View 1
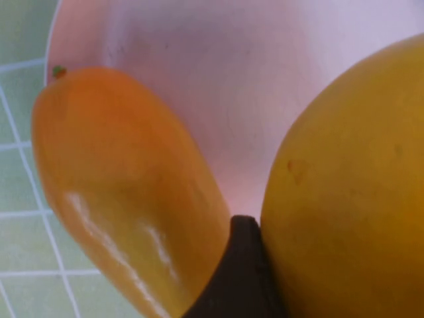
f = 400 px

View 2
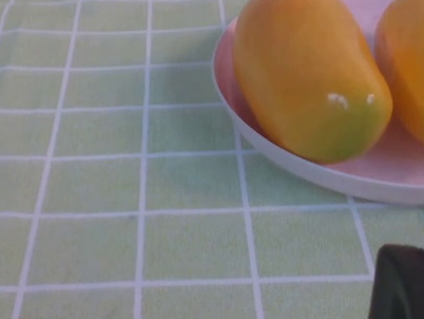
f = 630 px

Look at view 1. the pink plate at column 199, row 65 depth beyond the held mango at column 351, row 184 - 10.4 cm
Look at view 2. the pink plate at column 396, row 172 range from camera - 30.5 cm
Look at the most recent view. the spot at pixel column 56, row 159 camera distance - 31.8 cm
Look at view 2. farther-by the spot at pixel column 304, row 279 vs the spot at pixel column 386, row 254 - 15.3 cm
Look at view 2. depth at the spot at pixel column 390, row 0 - 40.6 cm
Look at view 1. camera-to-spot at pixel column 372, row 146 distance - 7.2 cm
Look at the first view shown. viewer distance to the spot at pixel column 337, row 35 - 16.1 cm
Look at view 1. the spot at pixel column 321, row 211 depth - 7.8 cm
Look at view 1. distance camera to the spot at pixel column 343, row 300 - 7.4 cm
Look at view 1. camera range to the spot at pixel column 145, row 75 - 18.5 cm
